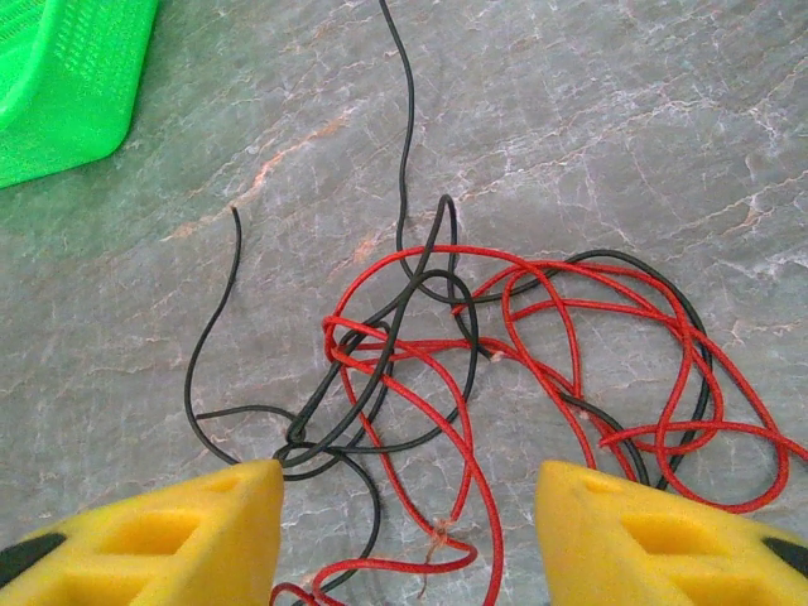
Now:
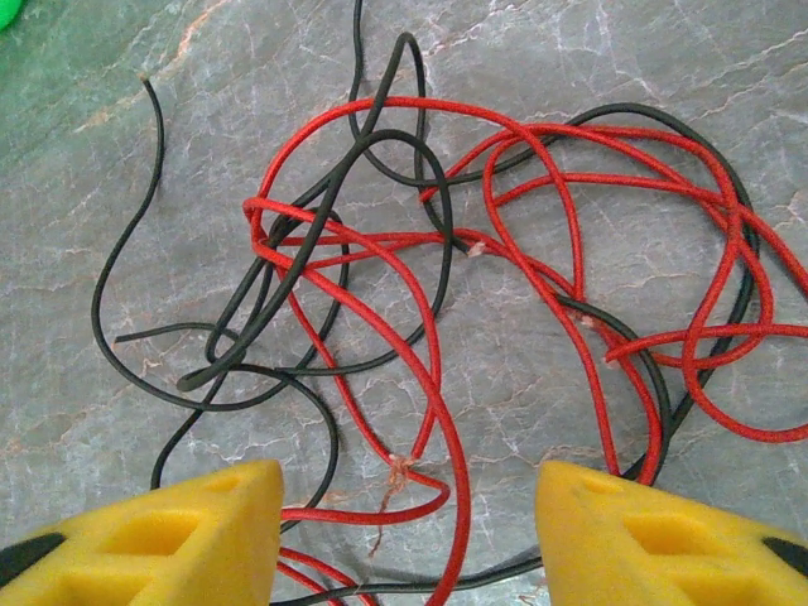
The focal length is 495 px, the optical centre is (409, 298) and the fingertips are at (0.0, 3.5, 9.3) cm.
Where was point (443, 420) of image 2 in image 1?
[479, 480]
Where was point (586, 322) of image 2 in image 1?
[583, 415]
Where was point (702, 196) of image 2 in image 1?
[667, 320]
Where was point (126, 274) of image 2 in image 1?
[200, 361]
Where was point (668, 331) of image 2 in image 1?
[647, 424]
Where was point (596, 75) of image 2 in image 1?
[587, 224]
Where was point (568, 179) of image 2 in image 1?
[567, 304]
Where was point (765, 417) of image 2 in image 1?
[724, 494]
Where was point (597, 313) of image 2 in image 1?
[591, 409]
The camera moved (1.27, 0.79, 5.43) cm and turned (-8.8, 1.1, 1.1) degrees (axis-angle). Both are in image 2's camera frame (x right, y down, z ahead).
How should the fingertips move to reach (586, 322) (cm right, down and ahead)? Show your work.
Match in image 1: (583, 415)
Lens distortion: small
With the camera's turn undone = (583, 415) rotated by (8.8, -1.1, -1.1) degrees = (570, 333)
Shift in x = 570 - 586 = -16 px
Pixels from centre = 570 - 409 = 161 px
Depth = (focal length · move right - pixels from centre · move ahead) / shift = (495 · 1.27 - 161 · 5.43) / (-16) = (628.65 - 874.23) / (-16) = -245.58 / (-16) = 15.3 cm
Right of the camera = (x - centre x) · depth / focal length = (586 - 409) · 15.3 / 495 = 5.5 cm
Down from the camera = (y - centre y) · depth / focal length = (322 - 298) · 15.3 / 495 = 0.7 cm
Offset = (right, down, depth) - fingertips = (5.5, 0.7, 15.3) - (0.0, 3.5, 9.3) = (5.5, -2.8, 6.0) cm
Between the fingers? no
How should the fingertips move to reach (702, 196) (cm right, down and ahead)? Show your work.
Match in image 1: (667, 320)
Lens distortion: small
With the camera's turn undone = (667, 320) rotated by (8.8, -1.1, -1.1) degrees = (656, 239)
Shift in x = 656 - 702 = -46 px
Pixels from centre = 656 - 409 = 247 px
Depth = (focal length · move right - pixels from centre · move ahead) / shift = (495 · 1.27 - 247 · 5.43) / (-46) = (628.65 - 1341.21) / (-46) = -712.56 / (-46) = 15.5 cm
Right of the camera = (x - centre x) · depth / focal length = (702 - 409) · 15.5 / 495 = 9.2 cm
Down from the camera = (y - centre y) · depth / focal length = (196 - 298) · 15.5 / 495 = -3.2 cm
Offset = (right, down, depth) - fingertips = (9.2, -3.2, 15.5) - (0.0, 3.5, 9.3) = (9.2, -6.7, 6.2) cm
Between the fingers? no
